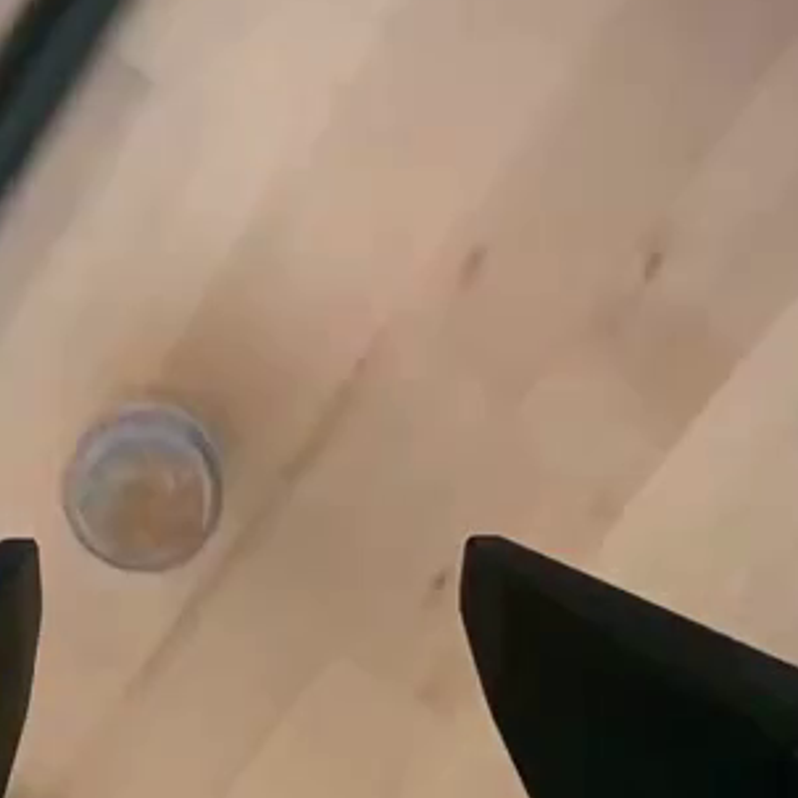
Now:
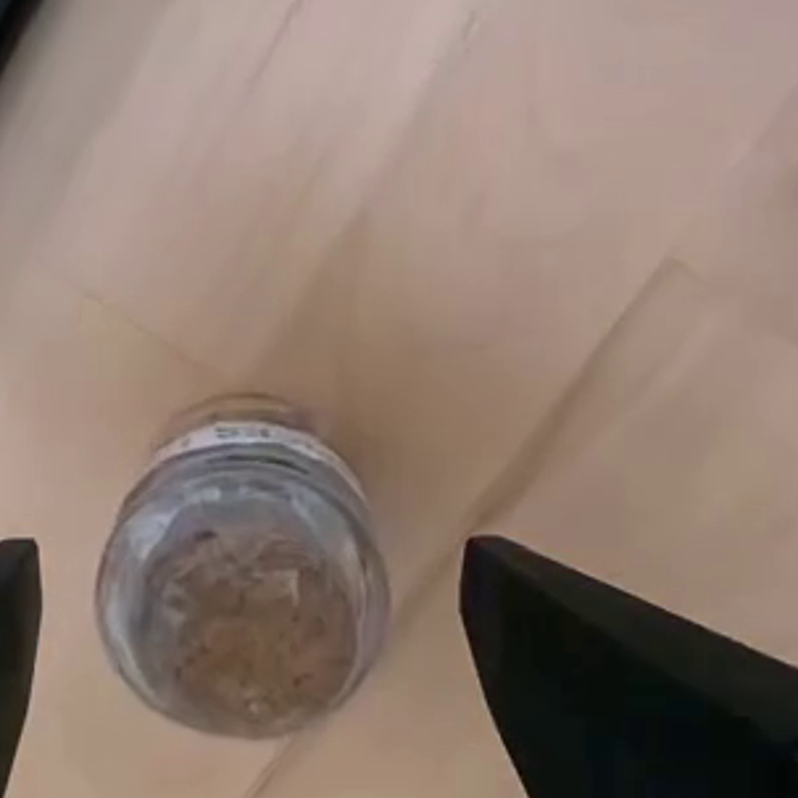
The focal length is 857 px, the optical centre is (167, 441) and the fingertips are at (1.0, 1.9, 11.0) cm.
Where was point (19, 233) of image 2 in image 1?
[15, 286]
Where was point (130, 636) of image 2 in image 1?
[82, 509]
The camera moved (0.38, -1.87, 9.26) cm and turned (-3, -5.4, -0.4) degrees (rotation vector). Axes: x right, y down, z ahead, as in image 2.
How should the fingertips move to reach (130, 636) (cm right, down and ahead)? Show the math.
Match in image 1: (82, 509)
Lens distortion: small
Without the rotation = (82, 509) rotated by (3, 5.4, 0.4) degrees = (163, 463)
Parallax in y = 463 - 636 = -173 px
Pixels from centre = 463 - 441 = 22 px
Depth = (focal length × move down - pixels from centre × move ahead) / parallax = (857 × (-1.87) - 22 × 9.26) / (-173) = (-1602.59 - 203.72) / (-173) = -1806.31 / (-173) = 10.4 cm
Right of the camera = (x - centre x) × depth / focal length = (130 - 167) × 10.4 / 857 = -0.4 cm
Down from the camera = (y - centre y) × depth / focal length = (636 - 441) × 10.4 / 857 = 2.4 cm
From the fingertips = (right, down, depth) - fingertips = (-0.4, 2.4, 10.4) - (1.0, 1.9, 11.0) = (-1.4, 0.5, -0.6) cm
Between the fingers? yes
